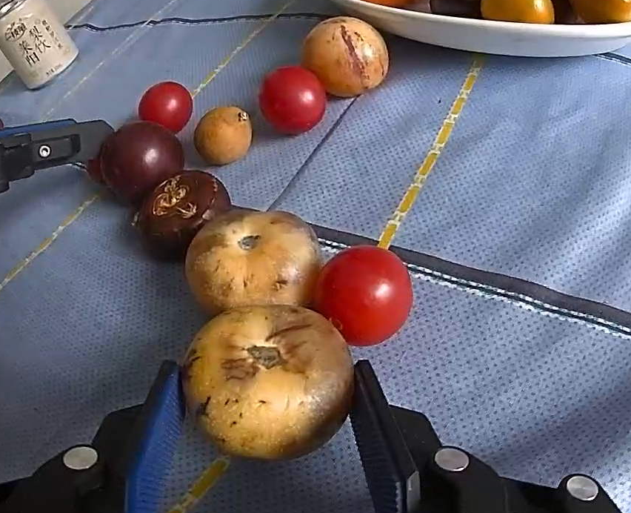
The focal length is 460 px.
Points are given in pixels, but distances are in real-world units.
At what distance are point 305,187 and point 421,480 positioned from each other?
13.8cm

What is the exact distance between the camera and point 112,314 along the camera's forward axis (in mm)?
172

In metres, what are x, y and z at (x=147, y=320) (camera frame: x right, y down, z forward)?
(-0.064, 0.025, 0.166)

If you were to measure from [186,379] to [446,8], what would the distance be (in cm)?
21.7

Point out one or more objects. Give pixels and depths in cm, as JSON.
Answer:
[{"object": "large orange-brown fruit", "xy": [345, 55], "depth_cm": 19.7}, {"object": "yellow-brown fruit", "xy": [267, 382], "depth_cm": 10.3}, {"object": "small tan fruit", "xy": [223, 134], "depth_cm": 20.0}, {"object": "red tomato", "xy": [364, 296], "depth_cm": 12.7}, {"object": "worktop", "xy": [562, 225], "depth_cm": 15.0}, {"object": "dark wrinkled fruit", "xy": [182, 204], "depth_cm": 17.3}]

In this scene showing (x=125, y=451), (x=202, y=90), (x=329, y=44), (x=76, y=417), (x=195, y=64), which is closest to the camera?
(x=125, y=451)

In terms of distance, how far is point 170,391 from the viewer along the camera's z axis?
0.329 feet

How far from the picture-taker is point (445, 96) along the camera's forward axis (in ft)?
0.671

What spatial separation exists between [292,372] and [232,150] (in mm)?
129

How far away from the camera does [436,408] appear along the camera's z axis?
4.95 inches

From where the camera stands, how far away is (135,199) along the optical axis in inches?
7.68

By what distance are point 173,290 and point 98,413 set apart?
56mm

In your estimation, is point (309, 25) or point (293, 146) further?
point (309, 25)

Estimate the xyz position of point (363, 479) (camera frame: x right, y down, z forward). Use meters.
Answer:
(0.014, 0.061, 0.116)

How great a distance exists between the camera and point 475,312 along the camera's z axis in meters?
0.141

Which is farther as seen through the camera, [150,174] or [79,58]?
[79,58]

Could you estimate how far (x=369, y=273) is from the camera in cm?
12.9

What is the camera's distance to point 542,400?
0.388 ft
